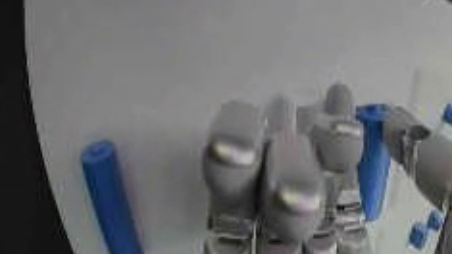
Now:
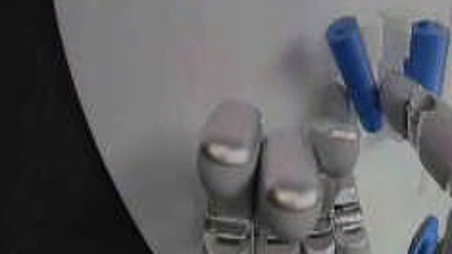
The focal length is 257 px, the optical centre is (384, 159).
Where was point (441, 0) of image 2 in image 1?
[406, 84]
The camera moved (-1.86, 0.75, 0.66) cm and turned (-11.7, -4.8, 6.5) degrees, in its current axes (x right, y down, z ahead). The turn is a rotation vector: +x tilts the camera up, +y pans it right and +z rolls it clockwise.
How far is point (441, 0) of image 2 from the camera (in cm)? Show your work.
In image 1: (406, 84)
Lens distortion: too large to triangulate
Depth: about 17.0 cm
